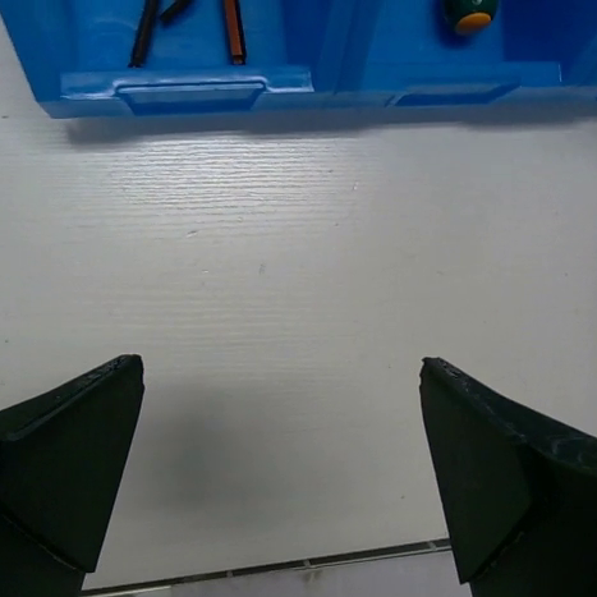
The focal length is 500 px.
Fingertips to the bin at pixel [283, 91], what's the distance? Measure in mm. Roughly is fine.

approx. 176 mm

